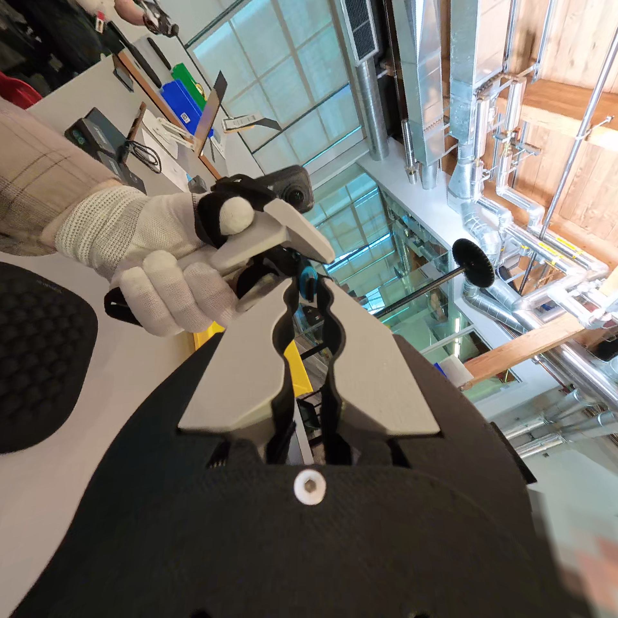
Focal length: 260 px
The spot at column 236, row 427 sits 6.4 centimeters from the camera.
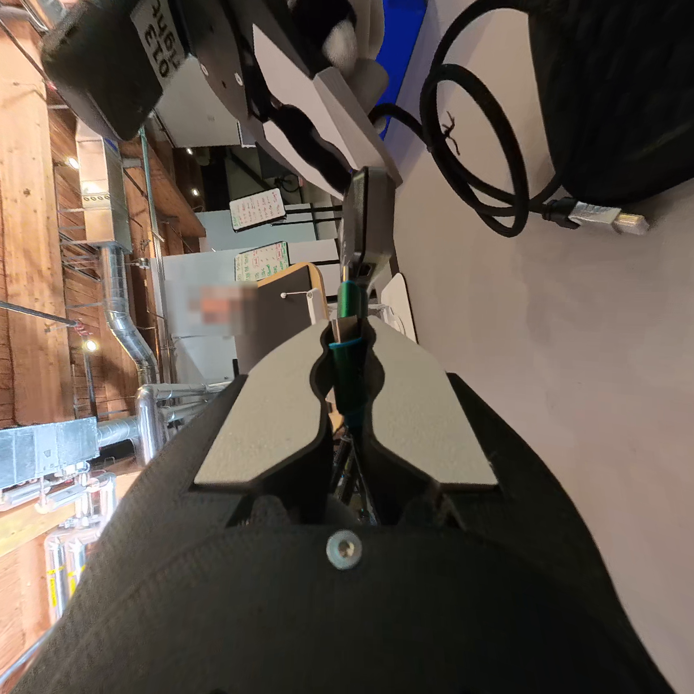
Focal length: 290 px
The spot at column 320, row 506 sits 9.4 centimeters from the camera.
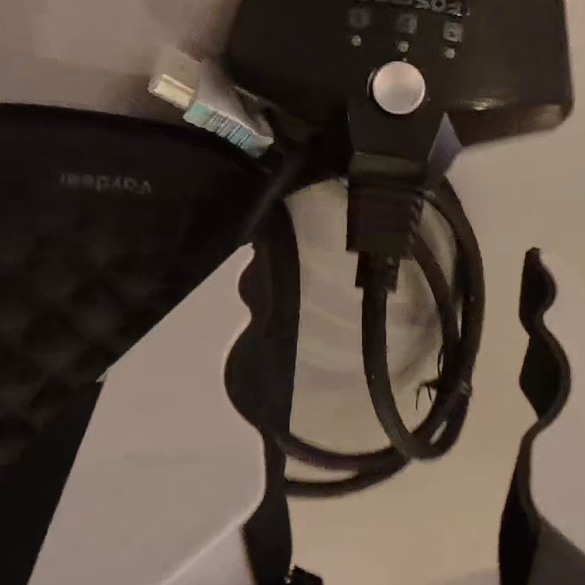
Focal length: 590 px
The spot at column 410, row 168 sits 15.7 centimeters from the camera.
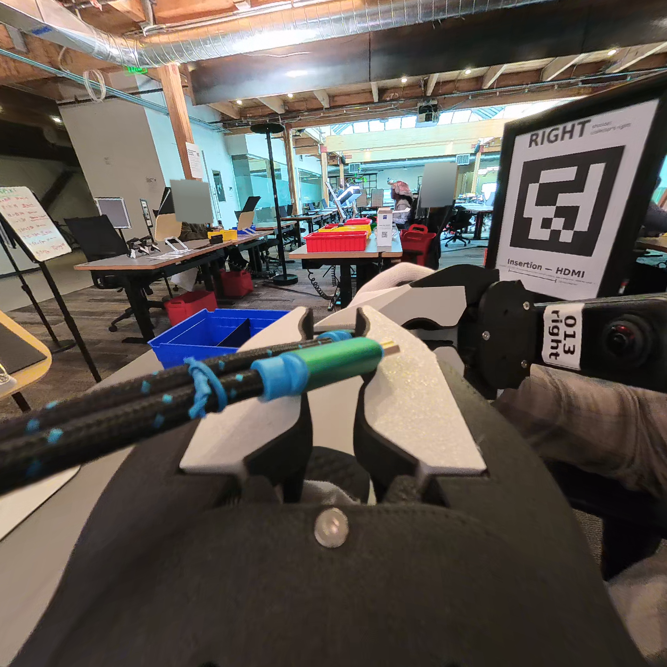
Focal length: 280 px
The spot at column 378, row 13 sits 275.2 centimeters from the camera.
